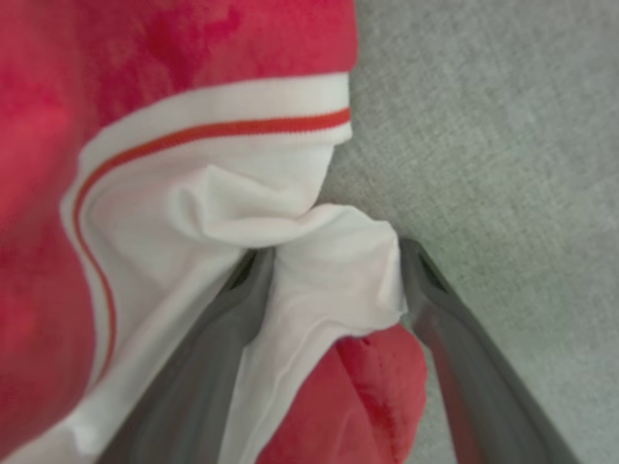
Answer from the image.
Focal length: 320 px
The z-distance from the camera to point (374, 139) is 93 mm.
Point (370, 156) is at a depth of 95 mm.
Going straight from point (424, 230) to point (370, 156) covers 30 mm.
The distance between the lens and point (548, 364) is 110 mm.
